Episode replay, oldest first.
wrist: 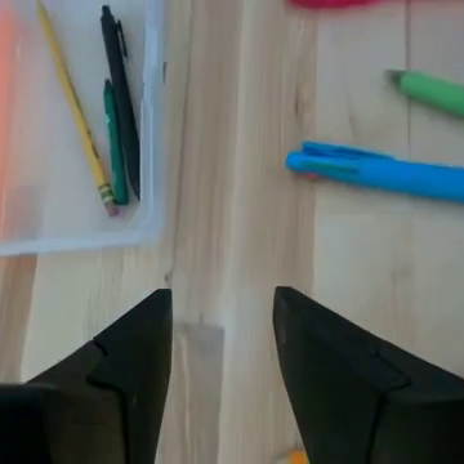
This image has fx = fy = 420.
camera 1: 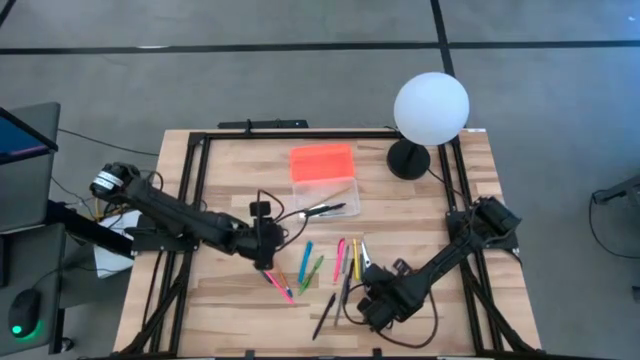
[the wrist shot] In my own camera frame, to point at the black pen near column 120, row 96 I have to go up.
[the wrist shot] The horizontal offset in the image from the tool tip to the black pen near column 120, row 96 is 5 cm left.
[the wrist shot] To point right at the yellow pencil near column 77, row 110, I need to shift 9 cm left and 4 cm up.
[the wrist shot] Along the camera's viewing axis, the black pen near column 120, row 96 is 27 cm out.
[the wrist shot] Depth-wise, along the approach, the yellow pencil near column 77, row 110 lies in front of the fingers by 20 cm.
